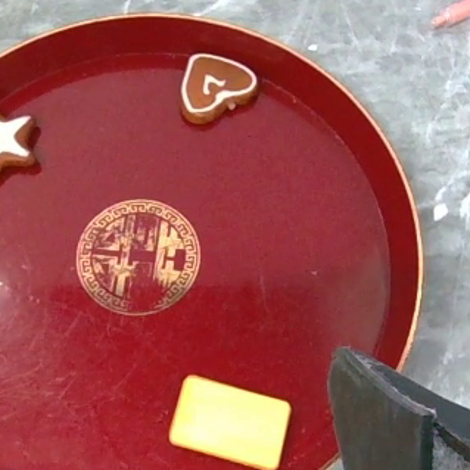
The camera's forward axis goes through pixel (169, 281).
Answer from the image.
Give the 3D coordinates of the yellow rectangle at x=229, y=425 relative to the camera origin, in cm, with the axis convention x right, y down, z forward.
(3.0, 7.2, 32.0)
